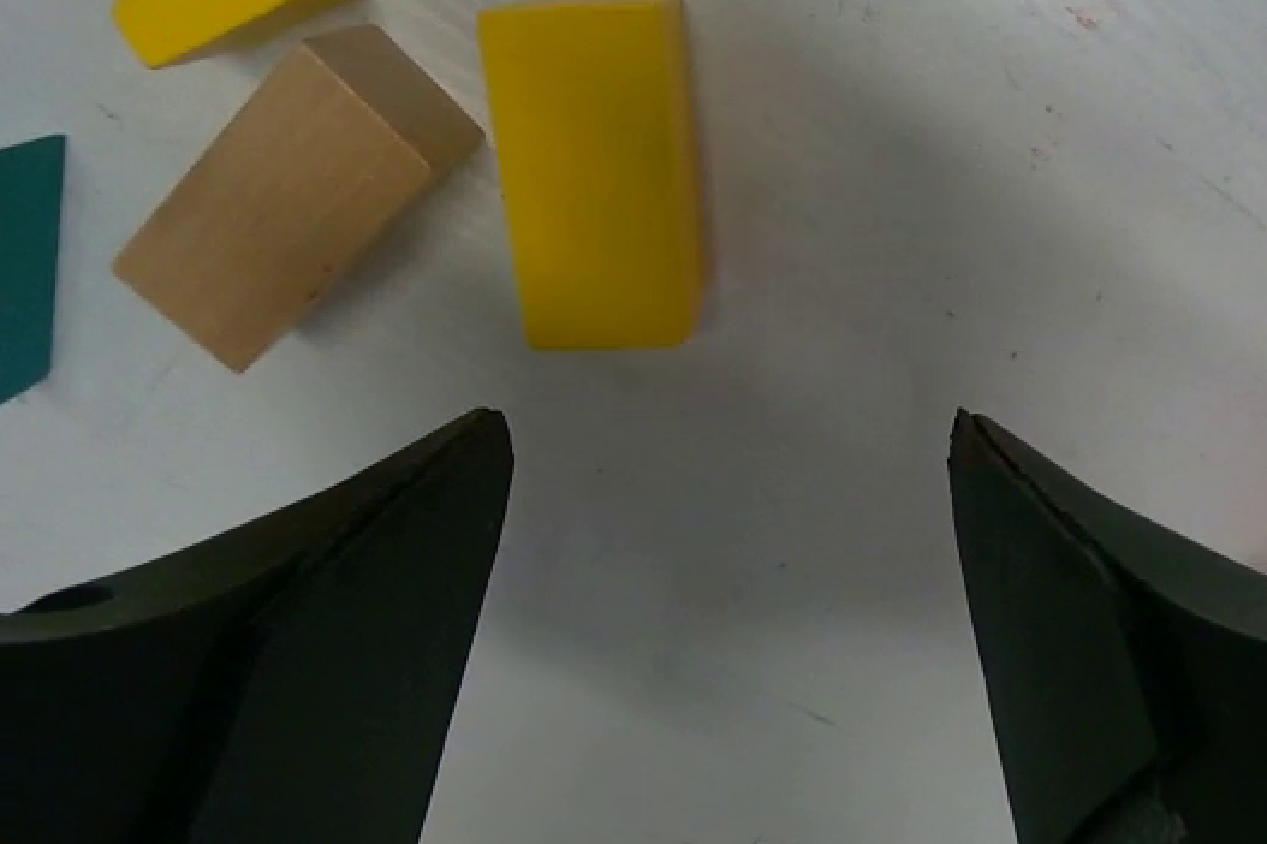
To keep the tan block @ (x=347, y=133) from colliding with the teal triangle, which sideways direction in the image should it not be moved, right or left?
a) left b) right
a
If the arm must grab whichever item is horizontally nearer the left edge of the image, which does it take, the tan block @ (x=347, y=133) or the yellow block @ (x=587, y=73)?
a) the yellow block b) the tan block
b
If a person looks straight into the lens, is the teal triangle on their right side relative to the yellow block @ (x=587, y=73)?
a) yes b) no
a
